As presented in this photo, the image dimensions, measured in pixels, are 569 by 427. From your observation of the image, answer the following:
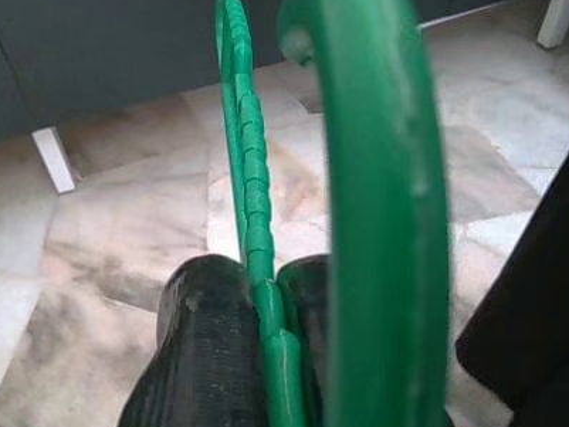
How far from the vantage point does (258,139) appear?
0.357 ft

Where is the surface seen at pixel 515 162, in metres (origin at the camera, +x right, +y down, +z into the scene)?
(0.419, -0.092, 1.105)

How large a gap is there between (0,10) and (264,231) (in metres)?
0.821

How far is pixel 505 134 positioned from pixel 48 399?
94.5 cm

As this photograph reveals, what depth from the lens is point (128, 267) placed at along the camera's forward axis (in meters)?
0.968

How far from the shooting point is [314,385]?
6.5 centimetres

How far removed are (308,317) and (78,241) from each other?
1.007 meters

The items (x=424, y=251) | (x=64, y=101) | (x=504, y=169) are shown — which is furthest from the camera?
(x=504, y=169)

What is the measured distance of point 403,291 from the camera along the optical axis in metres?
0.050

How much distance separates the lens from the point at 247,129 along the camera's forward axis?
4.35 inches

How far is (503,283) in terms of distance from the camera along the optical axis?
0.648 meters

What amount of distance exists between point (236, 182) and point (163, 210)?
3.195 feet

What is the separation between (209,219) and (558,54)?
0.853 metres

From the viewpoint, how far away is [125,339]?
34.30 inches

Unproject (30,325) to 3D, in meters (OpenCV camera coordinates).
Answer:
(-0.413, 0.182, 0.890)

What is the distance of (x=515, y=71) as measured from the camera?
1.288m

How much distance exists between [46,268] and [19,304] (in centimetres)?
7.9

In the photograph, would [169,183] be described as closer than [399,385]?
No

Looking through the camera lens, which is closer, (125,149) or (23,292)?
(23,292)

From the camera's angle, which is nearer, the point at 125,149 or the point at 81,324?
the point at 81,324

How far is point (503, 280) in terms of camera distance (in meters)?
0.648

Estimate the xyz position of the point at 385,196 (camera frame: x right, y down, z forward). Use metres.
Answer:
(0.008, -0.001, 0.050)

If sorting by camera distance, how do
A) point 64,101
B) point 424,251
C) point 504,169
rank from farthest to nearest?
point 504,169 → point 64,101 → point 424,251
